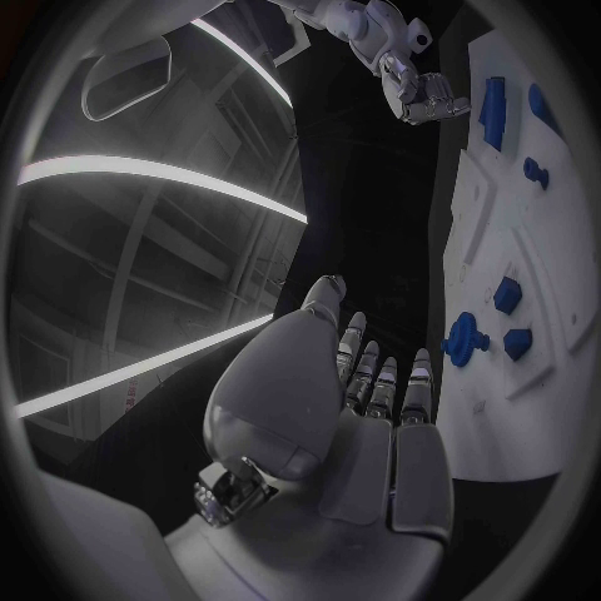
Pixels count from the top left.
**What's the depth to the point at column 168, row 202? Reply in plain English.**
In this image, the depth of the point at column 168, row 202 is roughly 1523 millimetres.

